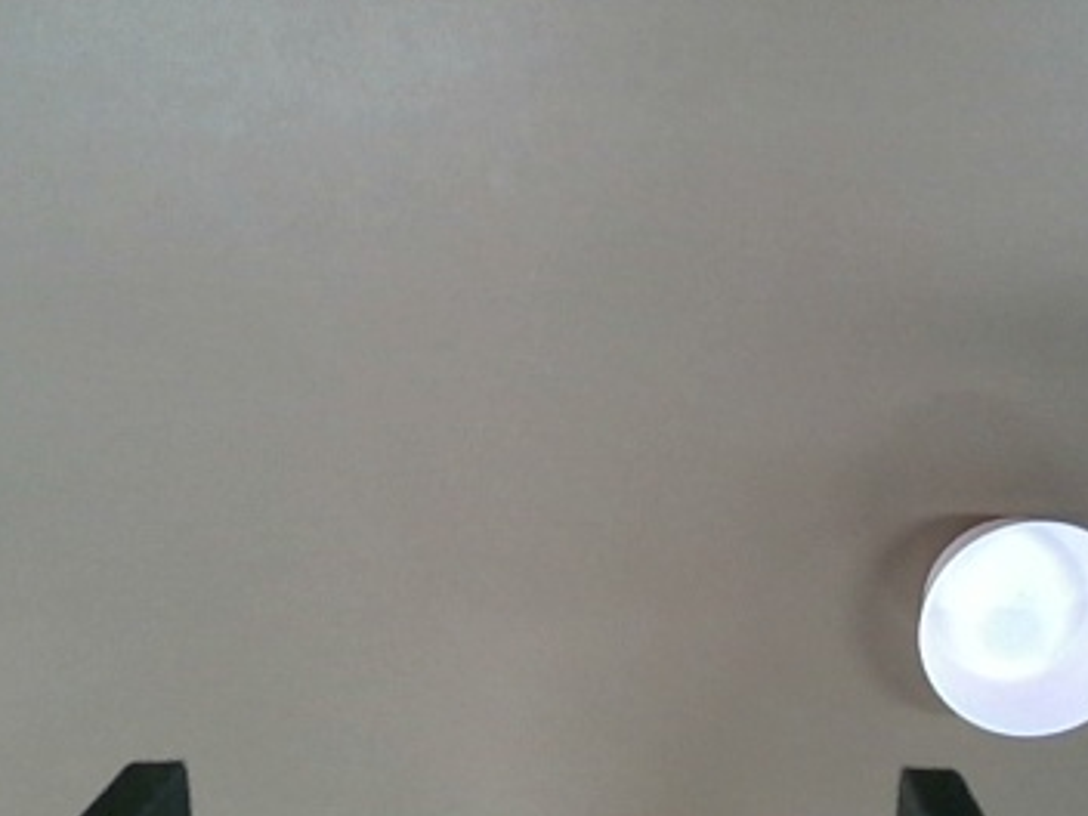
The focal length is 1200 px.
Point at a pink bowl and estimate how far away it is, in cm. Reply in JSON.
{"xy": [1033, 625], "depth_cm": 66.5}
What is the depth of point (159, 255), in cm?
64.2
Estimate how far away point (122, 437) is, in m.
0.66
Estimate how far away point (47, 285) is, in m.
0.65
